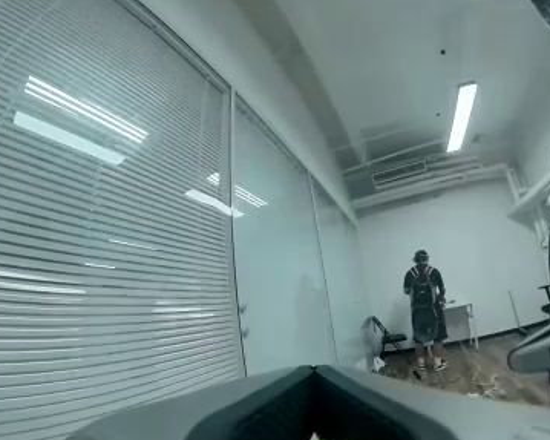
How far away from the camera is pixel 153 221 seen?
75.8cm

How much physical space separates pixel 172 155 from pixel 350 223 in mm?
3359

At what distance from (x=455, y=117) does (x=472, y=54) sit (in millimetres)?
953

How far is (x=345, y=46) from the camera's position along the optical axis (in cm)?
240.3

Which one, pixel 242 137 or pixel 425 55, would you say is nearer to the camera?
pixel 242 137

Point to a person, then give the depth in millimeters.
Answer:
(425,310), 2658 millimeters

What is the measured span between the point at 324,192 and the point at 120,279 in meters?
2.519

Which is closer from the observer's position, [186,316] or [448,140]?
[186,316]

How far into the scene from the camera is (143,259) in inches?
26.78

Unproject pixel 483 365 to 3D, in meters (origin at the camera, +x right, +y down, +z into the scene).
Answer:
(2.716, 1.883, 1.964)

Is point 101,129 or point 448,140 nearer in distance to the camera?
point 101,129

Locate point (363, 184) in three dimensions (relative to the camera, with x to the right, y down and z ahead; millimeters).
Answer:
(1782, -739, 4457)

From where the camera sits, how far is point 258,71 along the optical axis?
1.969m

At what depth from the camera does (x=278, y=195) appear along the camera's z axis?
1657mm

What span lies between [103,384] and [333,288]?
196.4cm

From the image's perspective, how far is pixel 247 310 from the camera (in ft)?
3.339

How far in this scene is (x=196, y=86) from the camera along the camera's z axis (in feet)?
3.838

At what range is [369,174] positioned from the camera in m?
4.295
